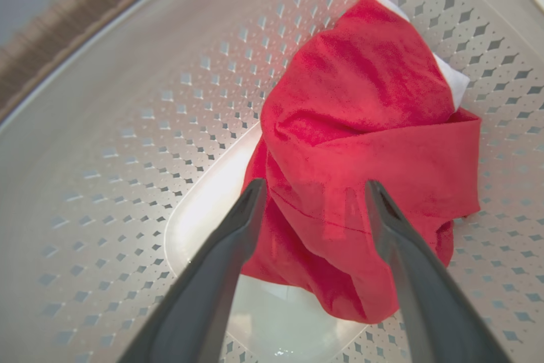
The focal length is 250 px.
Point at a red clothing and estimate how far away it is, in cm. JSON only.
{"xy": [359, 152], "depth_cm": 15.7}
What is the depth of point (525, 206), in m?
0.181
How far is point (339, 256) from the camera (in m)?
0.161
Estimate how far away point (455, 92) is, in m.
0.172
